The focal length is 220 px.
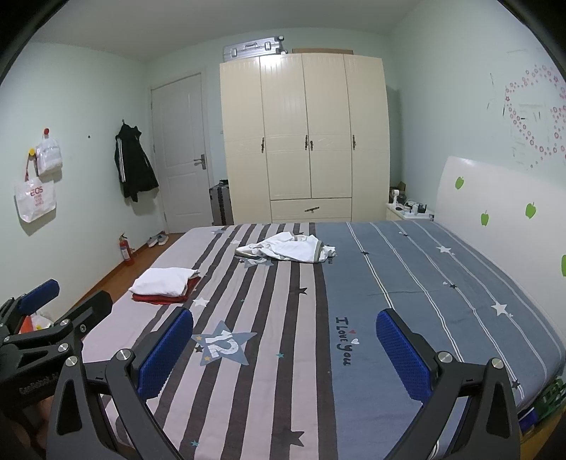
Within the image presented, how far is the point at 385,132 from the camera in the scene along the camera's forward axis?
168.6 cm

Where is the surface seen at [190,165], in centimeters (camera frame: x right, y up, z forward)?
(-117.8, 103.0, 244.8)

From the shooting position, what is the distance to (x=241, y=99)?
5.465ft

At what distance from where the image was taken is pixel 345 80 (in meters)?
1.521

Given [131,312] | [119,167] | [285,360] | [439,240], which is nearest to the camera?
[285,360]

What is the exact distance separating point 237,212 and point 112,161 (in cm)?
160.9

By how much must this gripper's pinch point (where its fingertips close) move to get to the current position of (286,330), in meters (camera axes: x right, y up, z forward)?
(0.008, -0.219, 0.507)

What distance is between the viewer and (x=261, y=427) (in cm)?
35.5

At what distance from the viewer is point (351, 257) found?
1028 millimetres

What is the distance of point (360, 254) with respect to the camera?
1038 millimetres

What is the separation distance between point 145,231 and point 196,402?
2.648 m

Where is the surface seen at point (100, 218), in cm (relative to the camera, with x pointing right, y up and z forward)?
(-189.9, 28.9, 166.4)

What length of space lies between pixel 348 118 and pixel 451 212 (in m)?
1.196

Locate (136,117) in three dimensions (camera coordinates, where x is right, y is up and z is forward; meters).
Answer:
(-1.873, 1.652, 1.955)

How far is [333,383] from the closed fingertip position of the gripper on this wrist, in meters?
0.458

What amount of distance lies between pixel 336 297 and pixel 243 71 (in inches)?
81.21

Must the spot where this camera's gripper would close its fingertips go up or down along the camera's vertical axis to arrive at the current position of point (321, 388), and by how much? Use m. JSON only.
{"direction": "down", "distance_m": 0.307}

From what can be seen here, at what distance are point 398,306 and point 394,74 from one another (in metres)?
2.712

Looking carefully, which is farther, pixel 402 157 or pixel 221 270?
pixel 402 157

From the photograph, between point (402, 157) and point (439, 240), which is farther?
point (402, 157)

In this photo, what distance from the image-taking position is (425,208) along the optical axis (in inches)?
58.68

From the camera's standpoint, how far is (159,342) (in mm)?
79

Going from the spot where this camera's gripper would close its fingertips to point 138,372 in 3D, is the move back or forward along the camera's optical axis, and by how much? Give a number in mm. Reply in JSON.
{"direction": "back", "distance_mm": 69}

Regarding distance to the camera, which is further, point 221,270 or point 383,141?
point 383,141

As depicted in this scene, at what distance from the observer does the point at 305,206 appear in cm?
205.2

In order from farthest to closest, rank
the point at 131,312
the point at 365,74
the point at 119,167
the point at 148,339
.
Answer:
1. the point at 119,167
2. the point at 365,74
3. the point at 131,312
4. the point at 148,339

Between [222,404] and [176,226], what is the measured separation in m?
2.846
